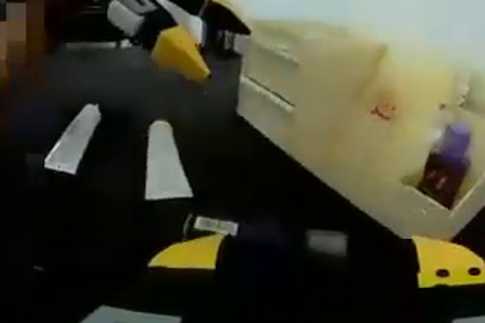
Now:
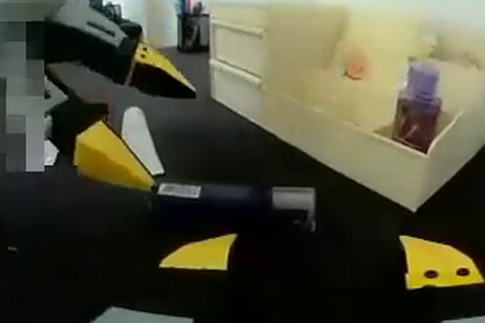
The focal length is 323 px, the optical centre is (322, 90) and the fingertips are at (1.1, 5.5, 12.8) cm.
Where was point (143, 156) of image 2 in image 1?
[170, 176]
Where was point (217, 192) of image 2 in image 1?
[253, 230]
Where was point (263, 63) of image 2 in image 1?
[297, 92]
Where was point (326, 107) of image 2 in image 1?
[355, 145]
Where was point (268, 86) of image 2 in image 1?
[299, 116]
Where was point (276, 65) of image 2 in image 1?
[308, 94]
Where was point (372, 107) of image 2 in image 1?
[401, 151]
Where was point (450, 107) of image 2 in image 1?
[477, 166]
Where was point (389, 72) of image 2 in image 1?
[420, 116]
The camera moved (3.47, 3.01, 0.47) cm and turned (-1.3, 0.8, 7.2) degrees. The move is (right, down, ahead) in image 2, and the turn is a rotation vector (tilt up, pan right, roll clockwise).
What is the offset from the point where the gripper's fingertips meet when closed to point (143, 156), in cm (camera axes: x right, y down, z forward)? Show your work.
Match in image 1: (170, 176)
Lens distortion: too large to triangulate
Estimated depth ≈ 27.4 cm
Right of the camera ≈ -17.4 cm
Down from the camera ≈ 6.5 cm
Offset = (right, down, depth) - fingertips = (-17.4, 6.5, 27.4) - (1.1, 5.5, 12.8) = (-18.5, 1.0, 14.6) cm
Between the fingers? no
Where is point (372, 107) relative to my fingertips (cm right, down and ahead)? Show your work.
Match in image 1: (401, 151)
Lens distortion: too large to triangulate
Estimated depth ≈ 34.2 cm
Right of the camera = (x - centre x) * depth / focal length = (372 - 322) * 34.2 / 323 = 5.3 cm
Down from the camera = (y - centre y) * depth / focal length = (107 - 90) * 34.2 / 323 = 1.8 cm
Offset = (right, down, depth) - fingertips = (5.3, 1.8, 34.2) - (1.1, 5.5, 12.8) = (4.2, -3.7, 21.4) cm
Between the fingers? no
